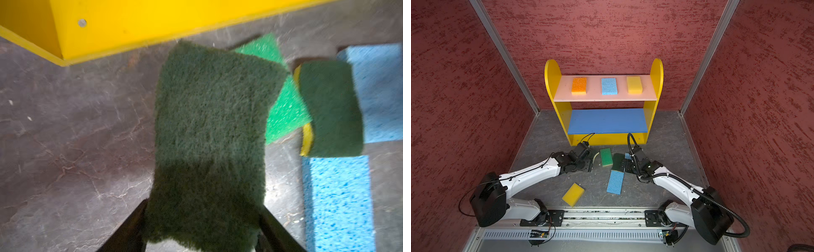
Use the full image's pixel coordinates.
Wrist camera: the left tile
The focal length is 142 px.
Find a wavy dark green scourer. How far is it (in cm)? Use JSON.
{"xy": [209, 131], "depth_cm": 7.8}
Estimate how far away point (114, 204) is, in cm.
17.6
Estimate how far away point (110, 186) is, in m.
0.177
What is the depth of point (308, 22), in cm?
20.1
